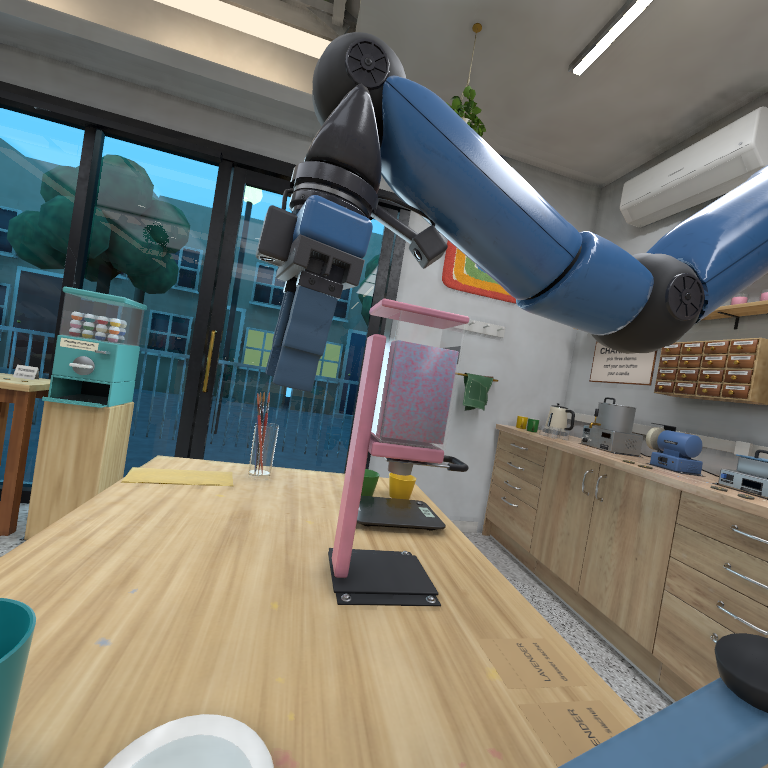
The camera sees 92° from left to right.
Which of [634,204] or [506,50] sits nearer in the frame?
[506,50]

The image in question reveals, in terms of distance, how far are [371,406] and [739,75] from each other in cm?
285.2

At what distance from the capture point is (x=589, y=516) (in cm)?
198.9

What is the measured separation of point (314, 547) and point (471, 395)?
2.237 m

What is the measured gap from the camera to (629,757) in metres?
0.203

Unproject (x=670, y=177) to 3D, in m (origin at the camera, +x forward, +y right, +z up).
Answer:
(2.257, 1.761, 1.269)

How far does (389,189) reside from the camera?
269.7 cm

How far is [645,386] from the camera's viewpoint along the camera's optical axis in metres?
2.424

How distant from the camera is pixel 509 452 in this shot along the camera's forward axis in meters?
2.797

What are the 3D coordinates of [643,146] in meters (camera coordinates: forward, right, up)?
(2.542, 1.796, 1.644)

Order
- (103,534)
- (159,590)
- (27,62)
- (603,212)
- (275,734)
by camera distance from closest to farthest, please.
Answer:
(275,734) < (159,590) < (103,534) < (27,62) < (603,212)

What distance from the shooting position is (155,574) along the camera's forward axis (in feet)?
1.743

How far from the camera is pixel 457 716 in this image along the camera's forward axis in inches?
15.00

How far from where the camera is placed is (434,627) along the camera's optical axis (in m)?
0.515

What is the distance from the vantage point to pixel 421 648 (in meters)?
0.470

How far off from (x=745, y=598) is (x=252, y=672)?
173.3 cm

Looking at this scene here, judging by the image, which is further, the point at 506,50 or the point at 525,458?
the point at 525,458

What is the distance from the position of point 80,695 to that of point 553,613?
229.6cm

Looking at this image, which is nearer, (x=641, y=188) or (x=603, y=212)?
(x=641, y=188)

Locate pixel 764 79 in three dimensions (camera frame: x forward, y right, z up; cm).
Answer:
(192.9, 199.9, 160.0)

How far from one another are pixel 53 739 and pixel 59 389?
222.9cm

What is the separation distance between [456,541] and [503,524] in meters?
2.155

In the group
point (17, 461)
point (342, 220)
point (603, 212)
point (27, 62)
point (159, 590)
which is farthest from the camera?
point (603, 212)
